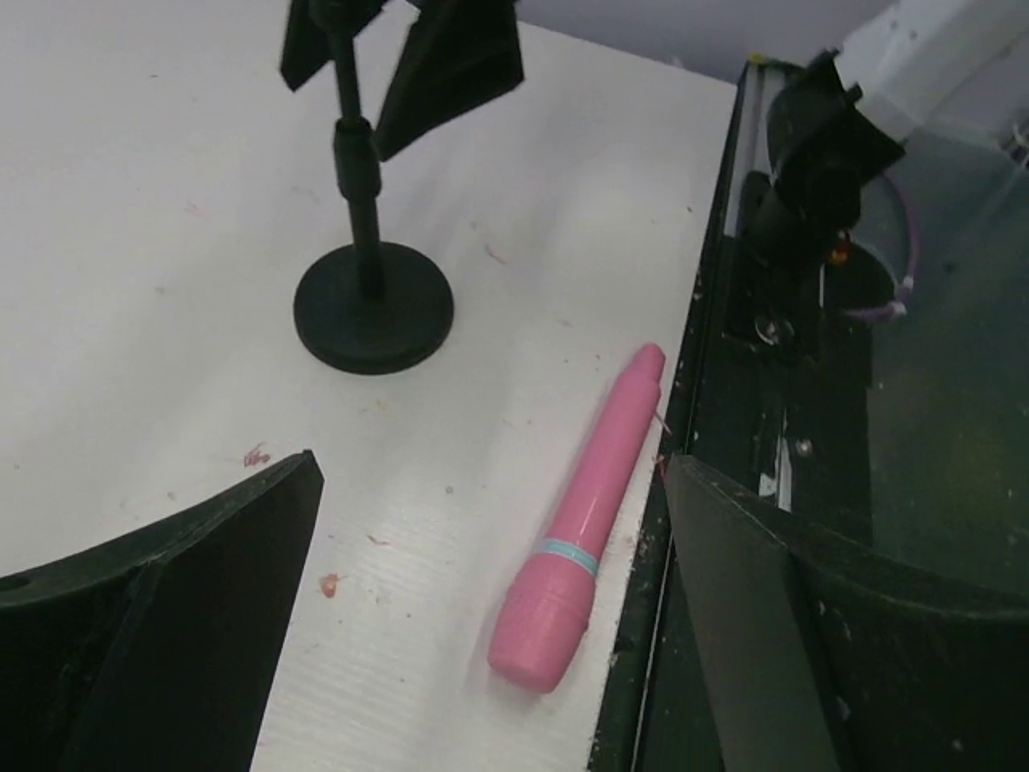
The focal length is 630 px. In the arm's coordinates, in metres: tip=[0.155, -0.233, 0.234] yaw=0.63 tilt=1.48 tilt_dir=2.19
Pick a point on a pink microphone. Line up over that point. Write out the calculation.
Pink microphone: pixel (544, 615)
Spot straight below the gripper: (462, 666)
Gap right in the picture ≈ 0.038 m
Gap up in the picture ≈ 0.017 m
Picture right, in the arm's axes = (cos(yaw), sin(yaw)) = (cos(0.63), sin(0.63)) = (0.808, 0.589)
Picture up, in the arm's axes = (-sin(yaw), cos(yaw)) = (-0.589, 0.808)
Move = gap right × picture right + gap up × picture up = 0.038 × (0.808, 0.589) + 0.017 × (-0.589, 0.808) = (0.021, 0.036) m
New position = tip + move = (0.155, -0.233) + (0.021, 0.036) = (0.176, -0.197) m
Length of the move = √(0.021² + 0.036²) = 0.042 m
Already lined up (within 0.02 m)? 0.042 ≥ 0.02, so no
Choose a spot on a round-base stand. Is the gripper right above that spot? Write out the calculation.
Round-base stand: pixel (362, 336)
Spot straight below the gripper: (462, 666)
Gap right in the picture ≈ -0.075 m
Gap up in the picture ≈ 0.197 m
Picture right, in the arm's axes = (cos(yaw), sin(yaw)) = (cos(0.63), sin(0.63)) = (0.808, 0.589)
Picture up, in the arm's axes = (-sin(yaw), cos(yaw)) = (-0.589, 0.808)
Move = gap right × picture right + gap up × picture up = -0.075 × (0.808, 0.589) + 0.197 × (-0.589, 0.808) = (-0.177, 0.115) m
New position = tip + move = (0.155, -0.233) + (-0.177, 0.115) = (-0.022, -0.118) m
Length of the move = √((-0.177)² + 0.115²) = 0.211 m
Lined up (within 0.02 m)? 0.211 ≥ 0.02, so no
